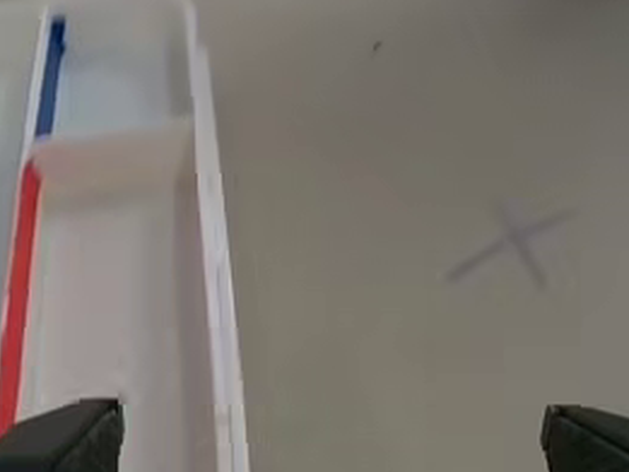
Question: Please compute the straight-line distance between the point at column 459, row 242 and the point at column 78, row 357. Give it in cm. Answer in a sentence.
Answer: The point at column 78, row 357 lies at a distance from the point at column 459, row 242 of about 7.9 centimetres.

Question: Using depth, how far is the point at column 278, row 439 from the point at column 80, row 415? Give it in cm. Answer in a sentence.
Answer: A string stretched from the point at column 278, row 439 to the point at column 80, row 415 would measure 6.8 centimetres.

Question: So how far away from us is the point at column 278, row 439 in this picture? Give it in cm. Answer in a sentence.
Answer: The photo places the point at column 278, row 439 at a depth of 15.7 centimetres.

